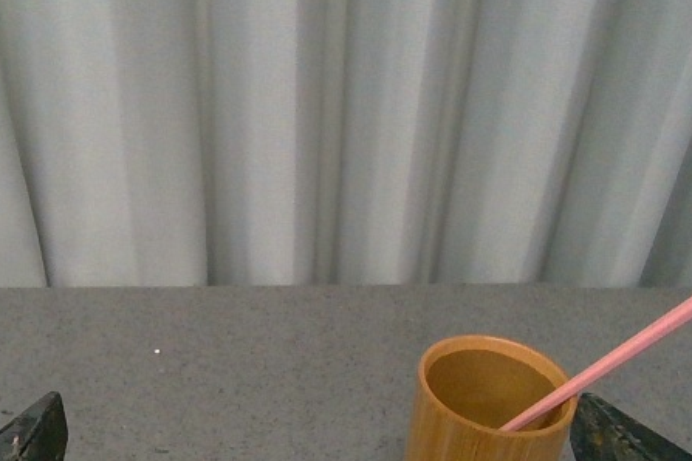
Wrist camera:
Relative to the end effector, the thin pink plastic chopstick falls on the right.
The remaining forward travel before the fingers are even with the thin pink plastic chopstick is 171 mm.
